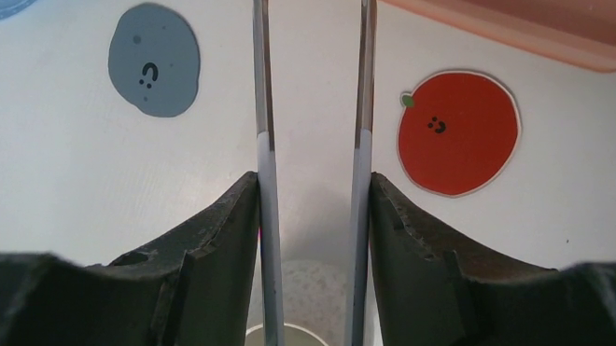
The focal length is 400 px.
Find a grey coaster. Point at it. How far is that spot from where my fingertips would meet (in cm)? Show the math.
Where the fingertips would meet: pixel (315, 180), depth ~ 14.9 cm
Grey coaster: pixel (152, 55), depth ~ 31.9 cm
Ahead = object depth - fingertip depth = 31.9 - 14.9 = 17.0 cm
Right of the fingertips ~ -13.1 cm
Down from the fingertips ~ -8.0 cm
Straight-line distance = sqrt(ahead**2 + right**2 + down**2) = sqrt(17.0**2 + (-13.1)**2 + (-8.0)**2) = 22.9 cm
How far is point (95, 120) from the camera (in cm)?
34.2
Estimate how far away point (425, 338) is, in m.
0.070
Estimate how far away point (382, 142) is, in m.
0.290
